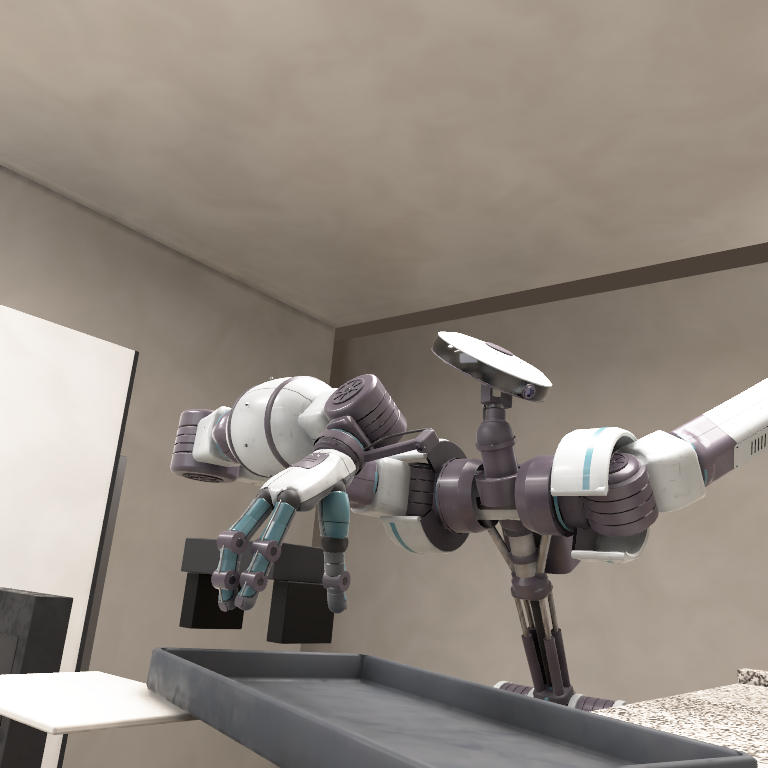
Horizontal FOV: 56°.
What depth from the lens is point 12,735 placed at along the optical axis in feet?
5.543

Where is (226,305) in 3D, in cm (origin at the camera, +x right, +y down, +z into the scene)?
(-89.7, -44.7, 410.6)

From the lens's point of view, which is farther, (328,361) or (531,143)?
(328,361)

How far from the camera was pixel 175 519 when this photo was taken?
12.116 feet

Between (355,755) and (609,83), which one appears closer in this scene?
(355,755)

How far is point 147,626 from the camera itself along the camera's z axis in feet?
11.502

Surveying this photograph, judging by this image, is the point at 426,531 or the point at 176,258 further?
the point at 176,258

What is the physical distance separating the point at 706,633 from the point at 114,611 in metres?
2.704

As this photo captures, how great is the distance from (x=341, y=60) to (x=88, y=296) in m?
1.788

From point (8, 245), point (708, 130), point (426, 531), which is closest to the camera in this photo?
point (426, 531)

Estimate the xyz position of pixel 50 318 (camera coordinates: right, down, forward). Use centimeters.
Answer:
(-151.7, -29.8, 327.8)

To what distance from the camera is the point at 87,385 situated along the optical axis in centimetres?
265.7

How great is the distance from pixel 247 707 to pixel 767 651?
3121 mm

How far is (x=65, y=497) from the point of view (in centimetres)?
254.8

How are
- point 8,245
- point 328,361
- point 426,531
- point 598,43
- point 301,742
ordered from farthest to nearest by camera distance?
point 328,361, point 8,245, point 598,43, point 426,531, point 301,742

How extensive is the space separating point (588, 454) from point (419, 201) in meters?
2.178

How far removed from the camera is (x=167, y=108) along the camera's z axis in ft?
8.785

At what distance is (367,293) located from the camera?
421.4 centimetres

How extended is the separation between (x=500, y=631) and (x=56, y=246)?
2.923 meters

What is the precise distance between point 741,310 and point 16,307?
3357 mm

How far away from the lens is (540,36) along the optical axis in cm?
218.0

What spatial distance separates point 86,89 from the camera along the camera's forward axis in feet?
8.564

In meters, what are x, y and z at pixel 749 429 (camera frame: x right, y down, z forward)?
(0.628, 0.078, 1.238)
